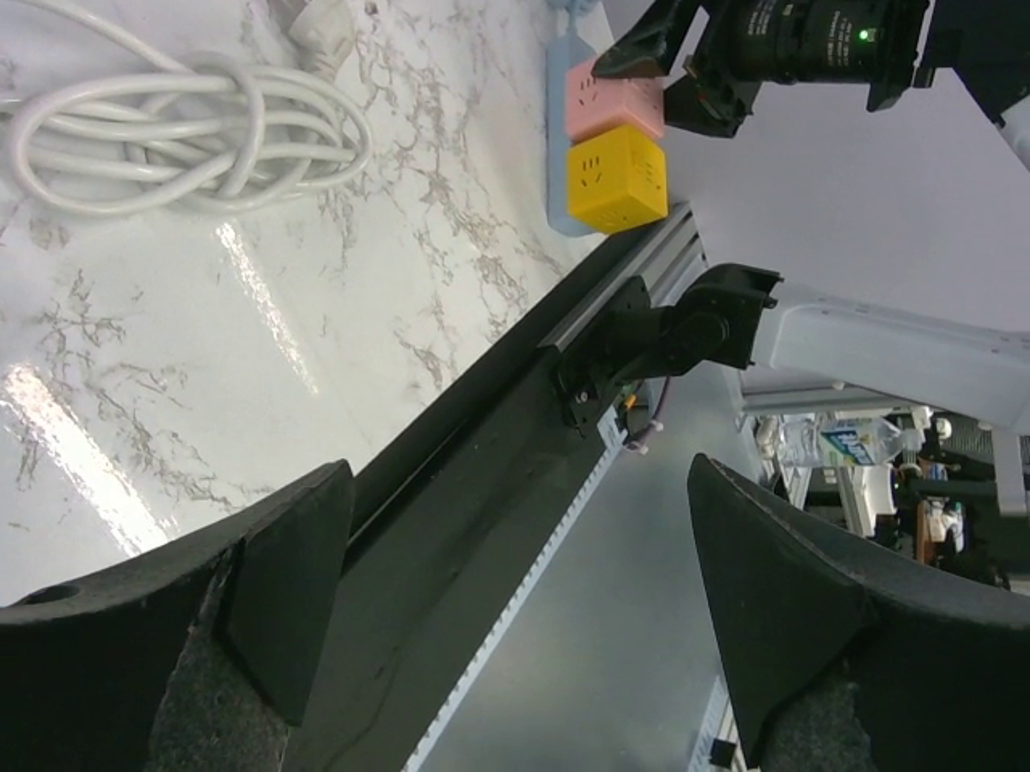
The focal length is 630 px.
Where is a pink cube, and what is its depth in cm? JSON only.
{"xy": [599, 105], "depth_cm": 49.5}
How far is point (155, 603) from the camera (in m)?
0.069
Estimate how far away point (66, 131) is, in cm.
24.4
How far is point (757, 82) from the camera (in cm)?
45.8
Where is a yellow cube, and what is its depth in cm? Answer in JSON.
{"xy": [617, 169], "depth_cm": 48.2}
